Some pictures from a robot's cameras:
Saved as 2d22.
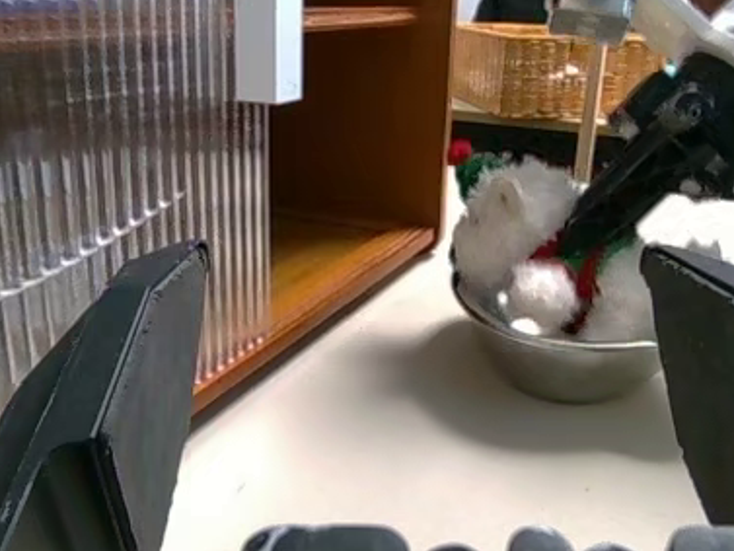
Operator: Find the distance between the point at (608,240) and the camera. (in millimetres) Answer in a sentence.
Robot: Looking through the camera, the point at (608,240) is about 351mm away.
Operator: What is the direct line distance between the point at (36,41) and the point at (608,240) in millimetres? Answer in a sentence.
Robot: From the point at (36,41) to the point at (608,240) it is 250mm.
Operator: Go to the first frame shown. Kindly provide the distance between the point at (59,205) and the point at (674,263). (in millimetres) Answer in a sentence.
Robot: In the real scene, the point at (59,205) and the point at (674,263) are separated by 192mm, point to point.
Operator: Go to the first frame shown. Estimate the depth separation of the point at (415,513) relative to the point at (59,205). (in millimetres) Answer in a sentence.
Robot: From the camera, the point at (415,513) is more distant than the point at (59,205) by 39mm.
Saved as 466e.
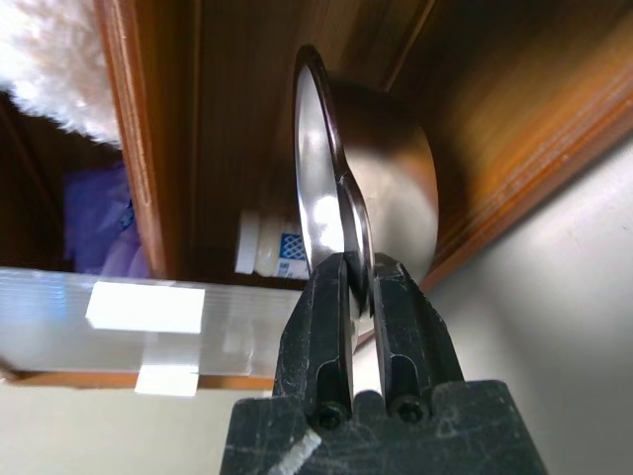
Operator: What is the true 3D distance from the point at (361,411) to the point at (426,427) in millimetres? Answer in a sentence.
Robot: The direct distance between the point at (361,411) and the point at (426,427) works out to 10mm.
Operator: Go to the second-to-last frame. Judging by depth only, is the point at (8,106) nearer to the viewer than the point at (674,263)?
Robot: No.
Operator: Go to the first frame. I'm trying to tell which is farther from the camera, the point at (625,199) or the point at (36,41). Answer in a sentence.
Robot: Checking the point at (625,199) against the point at (36,41), the farther from the camera turns out to be the point at (625,199).
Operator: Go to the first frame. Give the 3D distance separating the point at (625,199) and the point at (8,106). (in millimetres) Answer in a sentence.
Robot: Measured in 3D, the distance from the point at (625,199) to the point at (8,106) is 255mm.
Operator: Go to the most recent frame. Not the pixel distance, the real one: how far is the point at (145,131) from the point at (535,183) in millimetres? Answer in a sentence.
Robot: The Euclidean distance from the point at (145,131) to the point at (535,183) measures 155mm.
